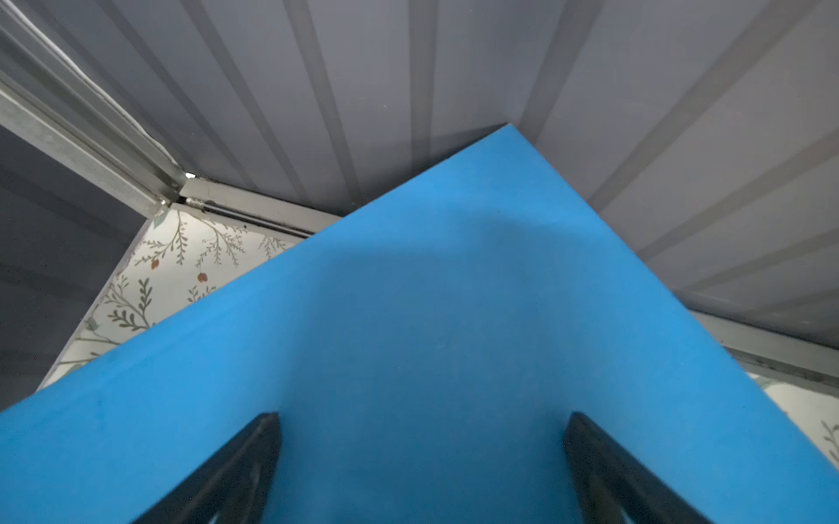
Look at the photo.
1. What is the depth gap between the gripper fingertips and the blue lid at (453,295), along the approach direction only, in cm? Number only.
3.8
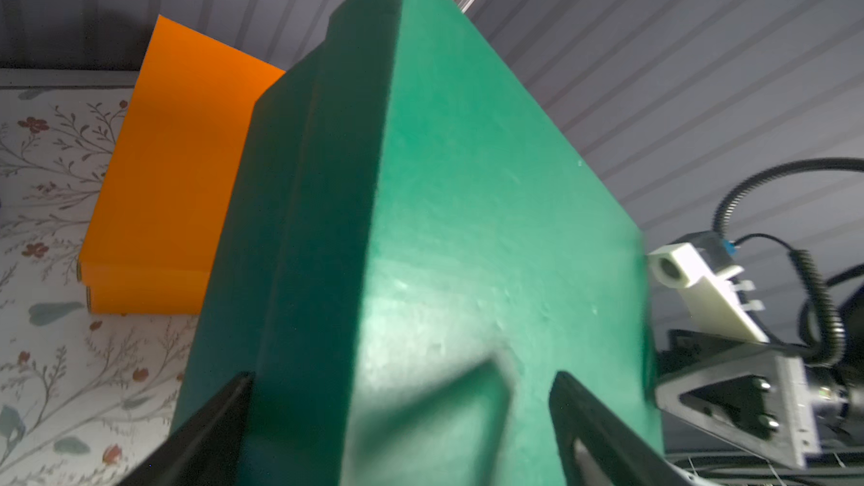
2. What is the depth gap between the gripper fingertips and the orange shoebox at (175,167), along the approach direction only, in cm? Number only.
19.0
